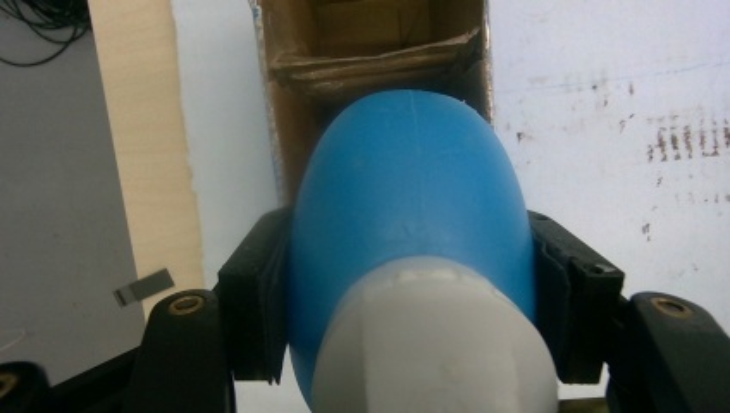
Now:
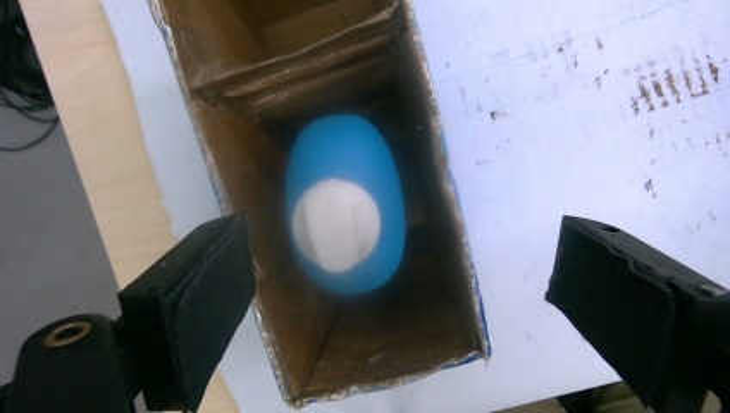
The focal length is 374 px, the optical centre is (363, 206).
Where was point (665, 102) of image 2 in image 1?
[678, 155]
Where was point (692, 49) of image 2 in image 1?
[714, 111]
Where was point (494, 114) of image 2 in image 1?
[521, 135]
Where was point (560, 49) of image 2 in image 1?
[594, 86]
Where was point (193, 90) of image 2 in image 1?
[271, 70]
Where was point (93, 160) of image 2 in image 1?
[125, 102]
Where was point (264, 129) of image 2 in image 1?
[312, 112]
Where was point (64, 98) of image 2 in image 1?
[104, 35]
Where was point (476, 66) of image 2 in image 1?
[513, 86]
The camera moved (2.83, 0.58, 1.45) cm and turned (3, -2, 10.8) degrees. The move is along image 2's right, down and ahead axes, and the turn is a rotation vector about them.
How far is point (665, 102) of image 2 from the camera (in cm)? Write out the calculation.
Match in image 1: (678, 155)
Lens distortion: small
Corrected for the turn = (678, 155) rotated by (-3, 2, -10.8) degrees = (684, 113)
Shift in x = 684 - 665 = 19 px
Pixels from centre = 684 - 363 = 321 px
Depth = (focal length * move right - pixels from centre * move ahead) / shift = (374 * 2.83 - 321 * 1.45) / 19 = (1058.42 - 465.45) / 19 = 592.97 / 19 = 31.2 cm
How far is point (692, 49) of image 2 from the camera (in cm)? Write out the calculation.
Match in image 1: (714, 111)
Lens distortion: small
Corrected for the turn = (714, 111) rotated by (-3, 2, -10.8) degrees = (710, 63)
Shift in x = 710 - 692 = 18 px
Pixels from centre = 710 - 363 = 347 px
Depth = (focal length * move right - pixels from centre * move ahead) / shift = (374 * 2.83 - 347 * 1.45) / 18 = (1058.42 - 503.15) / 18 = 555.27 / 18 = 30.8 cm
